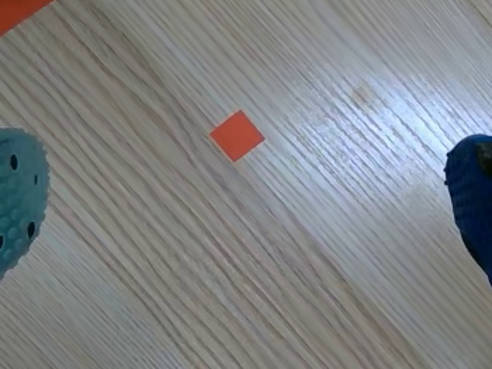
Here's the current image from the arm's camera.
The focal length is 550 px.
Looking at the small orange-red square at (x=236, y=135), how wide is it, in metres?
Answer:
0.020 m
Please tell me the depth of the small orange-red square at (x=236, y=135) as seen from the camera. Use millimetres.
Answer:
272 mm
